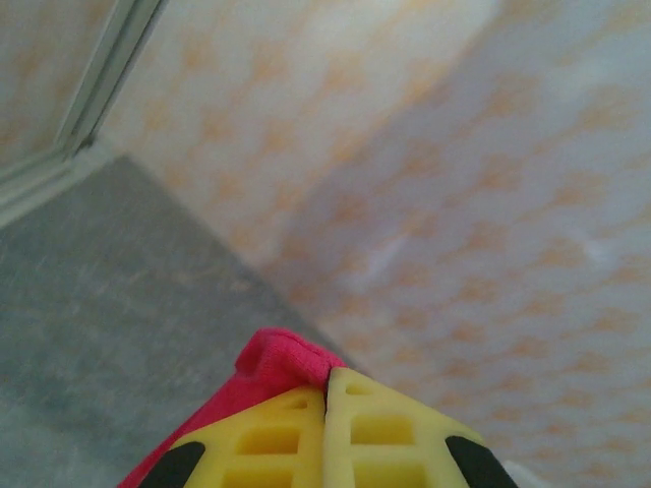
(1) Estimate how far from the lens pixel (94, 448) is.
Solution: 42.3 centimetres
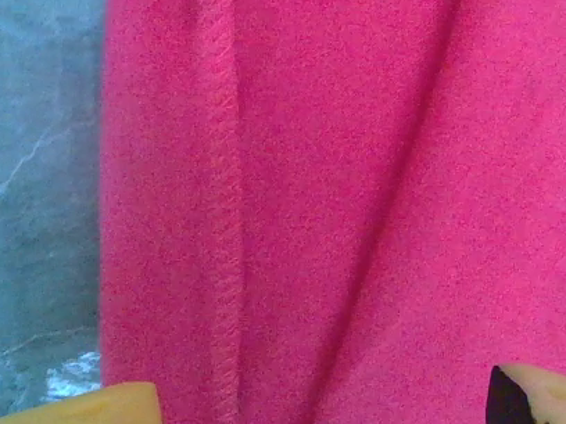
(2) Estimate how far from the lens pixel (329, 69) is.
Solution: 11.4 centimetres
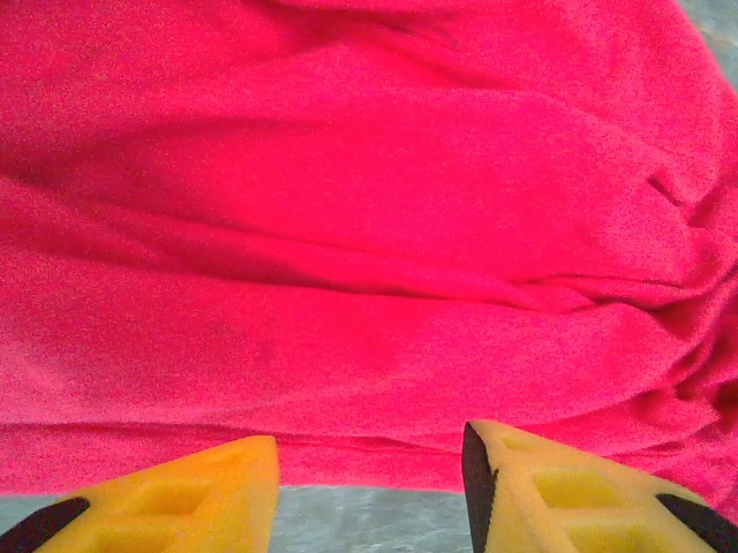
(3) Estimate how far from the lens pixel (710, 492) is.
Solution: 24.0 centimetres
